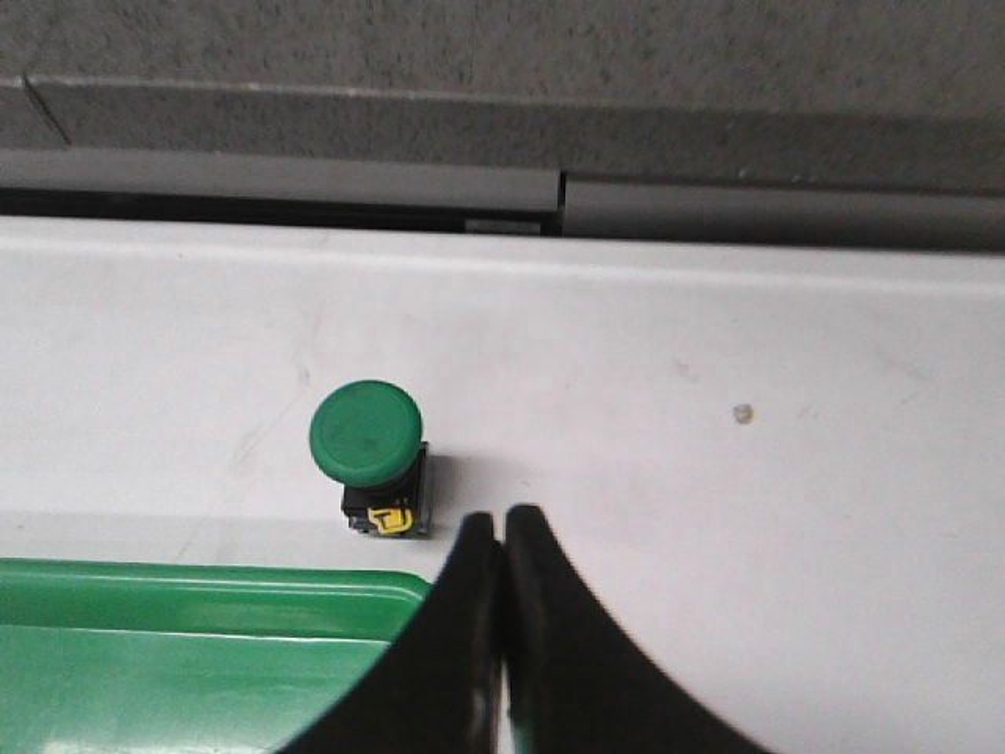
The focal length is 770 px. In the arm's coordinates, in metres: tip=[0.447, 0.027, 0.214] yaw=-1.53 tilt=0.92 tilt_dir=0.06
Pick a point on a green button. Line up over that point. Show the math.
Green button: at (368, 424)
Going straight down, the gripper lands at: (532, 731)
Offset right in the picture ≈ -0.050 m
Offset up in the picture ≈ 0.084 m
Picture right, in the arm's axes = (cos(yaw), sin(yaw)) = (cos(-1.53), sin(-1.53)) = (0.041, -0.999)
Picture up, in the arm's axes = (-sin(yaw), cos(yaw)) = (0.999, 0.041)
Move = offset right * picture right + offset up * picture up = -0.050 * (0.041, -0.999) + 0.084 * (0.999, 0.041) = (0.082, 0.053) m
Target = tip + move = (0.447, 0.027) + (0.082, 0.053) = (0.529, 0.080) m
Length of the move = sqrt(0.082^2 + 0.053^2) = 0.098 m
Lined up already (within 0.02 m)? 0.098 >= 0.02, so no
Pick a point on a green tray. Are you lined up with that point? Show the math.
Green tray: at (127, 658)
Going straight down, the gripper lands at: (532, 731)
Offset right in the picture ≈ -0.152 m
Offset up in the picture ≈ 0.027 m
Picture right, in the arm's axes = (cos(yaw), sin(yaw)) = (cos(-1.53), sin(-1.53)) = (0.041, -0.999)
Picture up, in the arm's axes = (-sin(yaw), cos(yaw)) = (0.999, 0.041)
Move = offset right * picture right + offset up * picture up = -0.152 * (0.041, -0.999) + 0.027 * (0.999, 0.041) = (0.021, 0.153) m
Target = tip + move = (0.447, 0.027) + (0.021, 0.153) = (0.468, 0.180) m
Length of the move = sqrt(0.021^2 + 0.153^2) = 0.154 m
Lined up (within 0.02 m)? 0.154 >= 0.02, so no
